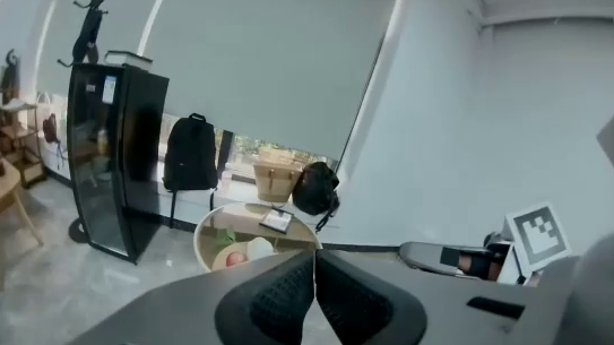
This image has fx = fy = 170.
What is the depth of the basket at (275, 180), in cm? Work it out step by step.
Physical size ≈ 29.8 cm
Opposite edges: (255, 180), (294, 184)
Size in pixels = sqrt((294 - 255)^2 + (184 - 180)^2) = 39 px
Distance from the camera = focal length * physical size / size in pixels = 170 * 29.8 / 39 = 129.9 cm
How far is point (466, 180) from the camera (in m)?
1.342
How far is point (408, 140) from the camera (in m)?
1.337
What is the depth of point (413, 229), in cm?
173.0
